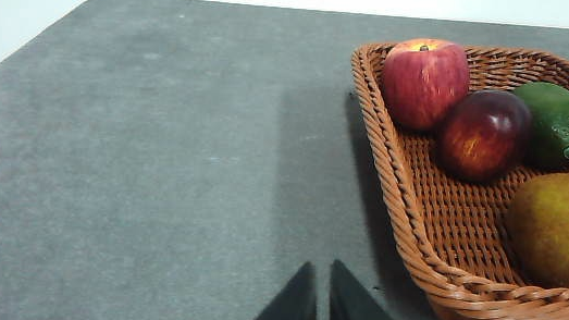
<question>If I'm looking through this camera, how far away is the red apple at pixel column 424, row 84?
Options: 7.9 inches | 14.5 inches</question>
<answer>14.5 inches</answer>
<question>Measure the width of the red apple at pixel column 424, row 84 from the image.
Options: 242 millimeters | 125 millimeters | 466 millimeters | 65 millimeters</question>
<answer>65 millimeters</answer>
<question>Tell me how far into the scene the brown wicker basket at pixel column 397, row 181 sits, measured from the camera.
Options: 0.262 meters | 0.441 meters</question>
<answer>0.262 meters</answer>
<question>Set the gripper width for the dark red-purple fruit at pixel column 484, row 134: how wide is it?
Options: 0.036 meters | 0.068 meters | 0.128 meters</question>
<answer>0.068 meters</answer>
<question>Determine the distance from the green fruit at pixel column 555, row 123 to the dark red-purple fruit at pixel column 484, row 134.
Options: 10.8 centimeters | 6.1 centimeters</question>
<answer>6.1 centimeters</answer>
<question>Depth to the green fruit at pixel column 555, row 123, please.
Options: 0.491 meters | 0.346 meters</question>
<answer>0.346 meters</answer>
